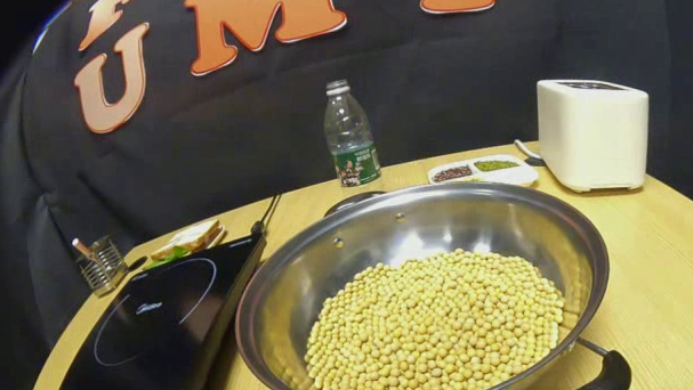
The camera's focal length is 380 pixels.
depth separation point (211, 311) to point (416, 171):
37.8 centimetres
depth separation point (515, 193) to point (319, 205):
36.2 centimetres
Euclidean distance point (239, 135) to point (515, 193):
67.4 centimetres
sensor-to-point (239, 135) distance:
81.3 centimetres
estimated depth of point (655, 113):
62.9 centimetres
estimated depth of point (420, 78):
76.0 centimetres
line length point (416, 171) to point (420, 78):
25.3 centimetres
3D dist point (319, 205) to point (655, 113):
79.1 centimetres
